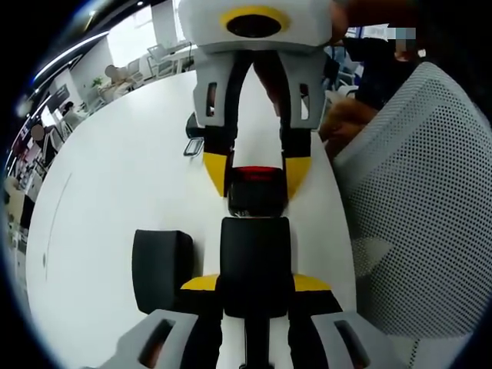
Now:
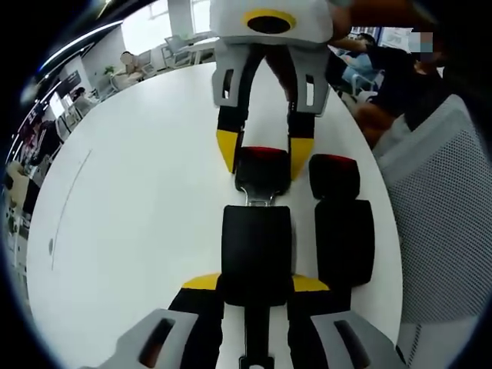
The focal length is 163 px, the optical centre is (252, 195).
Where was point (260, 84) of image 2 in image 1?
hidden
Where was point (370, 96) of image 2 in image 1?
[351, 90]
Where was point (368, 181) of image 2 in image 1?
[312, 189]
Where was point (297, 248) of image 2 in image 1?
[210, 269]
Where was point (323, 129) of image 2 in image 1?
[264, 134]
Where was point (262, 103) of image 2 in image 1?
hidden
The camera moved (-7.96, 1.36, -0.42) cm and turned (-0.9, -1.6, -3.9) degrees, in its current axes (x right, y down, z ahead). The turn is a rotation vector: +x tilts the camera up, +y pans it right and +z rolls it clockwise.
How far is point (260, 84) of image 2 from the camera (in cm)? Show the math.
Match in image 1: hidden, so can't triangulate
Estimated depth ≈ 30.2 cm
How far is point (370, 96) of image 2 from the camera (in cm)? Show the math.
Match in image 1: (351, 90)
Lens distortion: too large to triangulate
Estimated depth ≈ 69.3 cm
